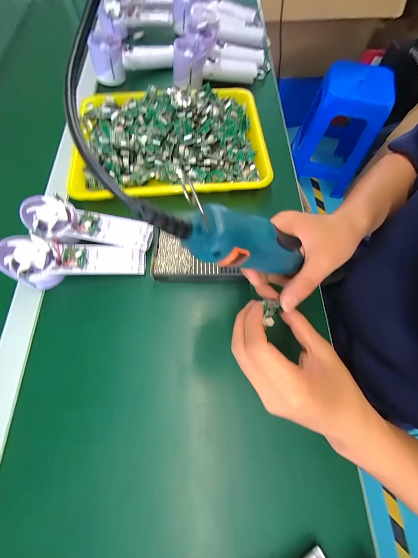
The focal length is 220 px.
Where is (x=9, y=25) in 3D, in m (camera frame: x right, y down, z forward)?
(-0.709, -0.900, 0.783)

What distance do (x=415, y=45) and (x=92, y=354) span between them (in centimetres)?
167.6

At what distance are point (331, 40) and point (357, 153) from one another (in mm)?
538

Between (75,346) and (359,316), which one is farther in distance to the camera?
(75,346)

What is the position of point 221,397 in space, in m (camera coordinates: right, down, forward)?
(0.029, 0.268, 0.500)

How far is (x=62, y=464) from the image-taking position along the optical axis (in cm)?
36.9

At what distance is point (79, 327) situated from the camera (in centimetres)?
51.0

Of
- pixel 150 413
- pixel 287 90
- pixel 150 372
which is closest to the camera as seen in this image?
pixel 150 413

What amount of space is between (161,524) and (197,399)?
0.666ft

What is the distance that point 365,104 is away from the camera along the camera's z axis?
89.0cm

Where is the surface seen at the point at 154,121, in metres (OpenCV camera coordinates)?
(-0.091, -0.260, 0.365)

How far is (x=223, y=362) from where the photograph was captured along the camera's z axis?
550mm

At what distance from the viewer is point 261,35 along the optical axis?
0.527 m

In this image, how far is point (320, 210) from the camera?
1.233 metres

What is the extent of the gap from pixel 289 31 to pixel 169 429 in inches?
55.61

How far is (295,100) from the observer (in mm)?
1315

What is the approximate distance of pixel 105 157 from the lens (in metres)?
0.348

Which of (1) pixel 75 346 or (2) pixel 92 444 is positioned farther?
(1) pixel 75 346

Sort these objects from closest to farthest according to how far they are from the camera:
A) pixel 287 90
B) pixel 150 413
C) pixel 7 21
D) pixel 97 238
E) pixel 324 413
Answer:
pixel 324 413 < pixel 97 238 < pixel 150 413 < pixel 7 21 < pixel 287 90

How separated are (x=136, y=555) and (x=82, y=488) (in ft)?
0.425

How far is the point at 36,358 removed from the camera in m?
0.464

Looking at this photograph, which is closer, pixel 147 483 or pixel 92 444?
pixel 147 483
